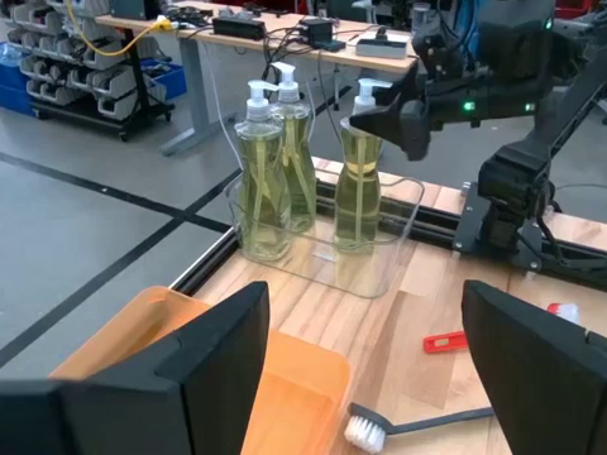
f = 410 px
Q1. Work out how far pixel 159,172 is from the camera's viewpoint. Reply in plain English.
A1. Pixel 159,172 appears at a camera distance of 252.9 cm.

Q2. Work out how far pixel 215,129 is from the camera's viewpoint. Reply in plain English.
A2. Pixel 215,129 appears at a camera distance of 297.1 cm.

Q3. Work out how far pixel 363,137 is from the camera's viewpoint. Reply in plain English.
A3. Pixel 363,137 appears at a camera distance of 49.3 cm.

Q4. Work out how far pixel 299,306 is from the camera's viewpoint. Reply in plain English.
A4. Pixel 299,306 appears at a camera distance of 53.6 cm.

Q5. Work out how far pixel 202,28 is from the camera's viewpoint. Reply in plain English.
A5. Pixel 202,28 appears at a camera distance of 211.4 cm.

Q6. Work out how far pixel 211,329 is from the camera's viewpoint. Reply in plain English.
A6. Pixel 211,329 appears at a camera distance of 7.7 cm.

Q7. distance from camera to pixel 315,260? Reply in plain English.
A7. Pixel 315,260 lies at roughly 60.4 cm from the camera.

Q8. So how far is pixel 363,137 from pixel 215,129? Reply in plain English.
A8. Going straight from pixel 363,137 to pixel 215,129 covers 264.1 cm.

